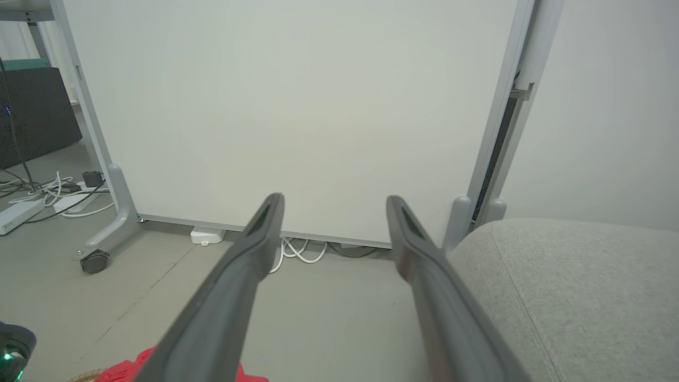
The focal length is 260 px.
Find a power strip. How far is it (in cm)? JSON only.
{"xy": [206, 234], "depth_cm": 82.3}
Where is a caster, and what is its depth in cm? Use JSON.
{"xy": [95, 261], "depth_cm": 69.1}
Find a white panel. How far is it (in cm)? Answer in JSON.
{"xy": [297, 106], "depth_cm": 59.0}
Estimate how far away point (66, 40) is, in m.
0.59
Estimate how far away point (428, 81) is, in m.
0.53
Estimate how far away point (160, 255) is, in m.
0.77
